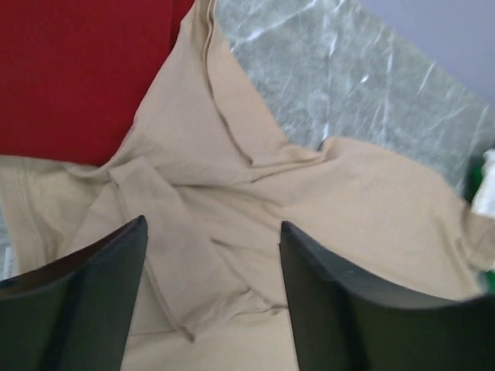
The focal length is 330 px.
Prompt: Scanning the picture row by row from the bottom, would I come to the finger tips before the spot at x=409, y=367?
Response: no

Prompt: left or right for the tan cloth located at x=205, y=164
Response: left

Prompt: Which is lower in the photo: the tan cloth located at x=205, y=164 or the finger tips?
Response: the finger tips

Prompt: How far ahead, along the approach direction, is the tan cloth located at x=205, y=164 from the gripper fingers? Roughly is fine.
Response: approximately 10 centimeters

